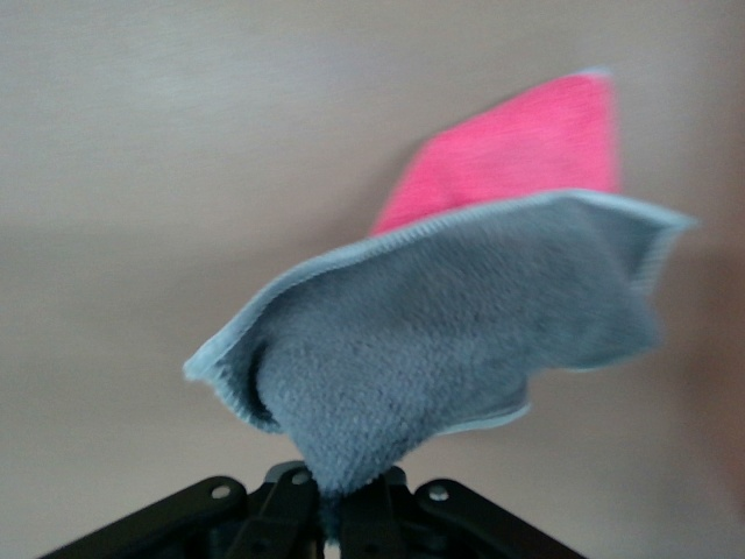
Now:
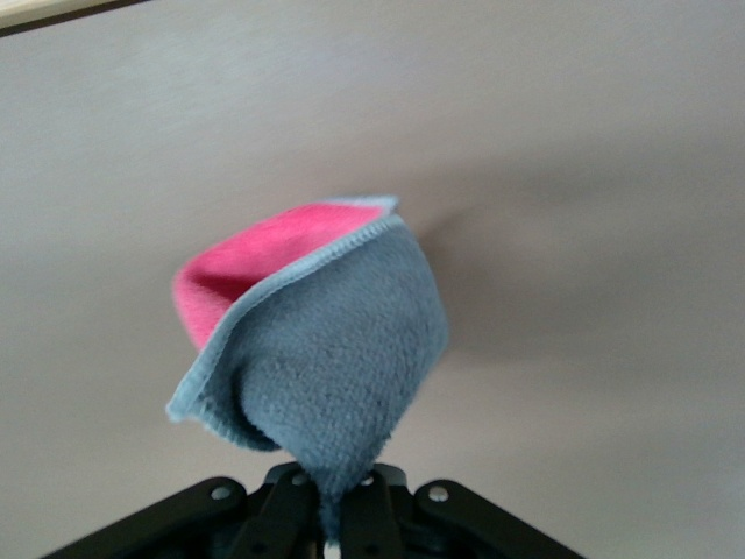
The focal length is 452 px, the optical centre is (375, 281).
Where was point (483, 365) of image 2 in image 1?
[229, 416]
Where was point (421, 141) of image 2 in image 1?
[186, 166]
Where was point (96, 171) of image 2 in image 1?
out of view
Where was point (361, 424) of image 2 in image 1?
moved
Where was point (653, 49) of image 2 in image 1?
[425, 129]
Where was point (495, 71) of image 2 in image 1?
[267, 113]
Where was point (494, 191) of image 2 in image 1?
[255, 234]
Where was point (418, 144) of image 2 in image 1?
[182, 168]
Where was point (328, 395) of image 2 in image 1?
moved
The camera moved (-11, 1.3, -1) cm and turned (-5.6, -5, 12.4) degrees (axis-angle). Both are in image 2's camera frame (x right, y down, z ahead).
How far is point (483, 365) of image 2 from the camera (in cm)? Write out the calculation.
Match in image 1: (229, 416)
Lens distortion: small
Corrected for the turn = (229, 416) rotated by (5.6, 5, -12.4) degrees = (300, 390)
Parallax in x = 300 - 483 = -183 px
Pixels from centre = 300 - 375 = -75 px
Depth = (focal length * move right - pixels from centre * move ahead) / parallax = (452 * (-11) - (-75) * (-1)) / (-183) = (-4972 - 75) / (-183) = -5047 / (-183) = 27.6 cm
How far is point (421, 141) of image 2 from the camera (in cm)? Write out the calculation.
Match in image 1: (186, 166)
Lens distortion: small
Corrected for the turn = (186, 166) rotated by (5.6, 5, -12.4) degrees = (202, 162)
Parallax in x = 202 - 421 = -219 px
Pixels from centre = 202 - 375 = -173 px
Depth = (focal length * move right - pixels from centre * move ahead) / parallax = (452 * (-11) - (-173) * (-1)) / (-219) = (-4972 - 173) / (-219) = -5145 / (-219) = 23.5 cm
